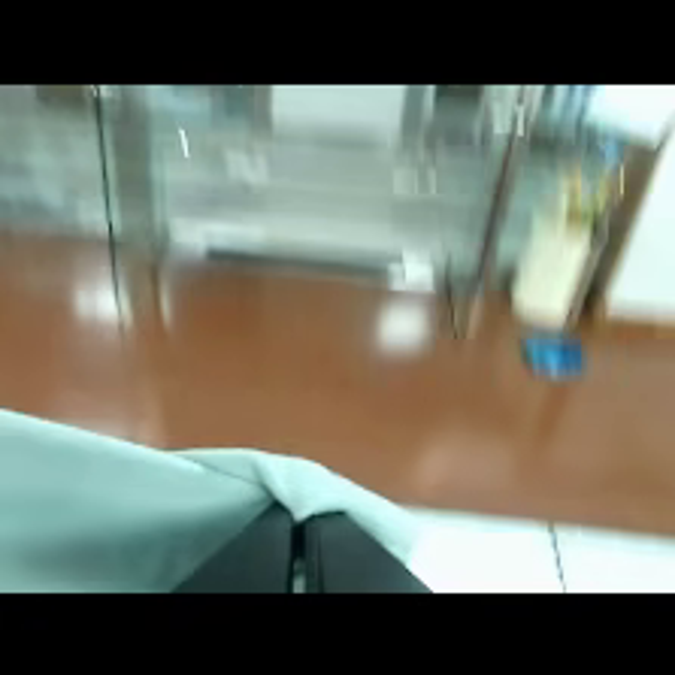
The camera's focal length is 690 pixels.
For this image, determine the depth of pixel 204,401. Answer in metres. ~0.942 m
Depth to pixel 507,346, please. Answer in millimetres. ~1120 mm
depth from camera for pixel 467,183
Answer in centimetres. ~112.0 cm
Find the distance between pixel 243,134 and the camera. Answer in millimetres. ~1108 mm
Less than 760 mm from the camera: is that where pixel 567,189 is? no
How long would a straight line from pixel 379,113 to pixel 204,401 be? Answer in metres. ~0.511 m
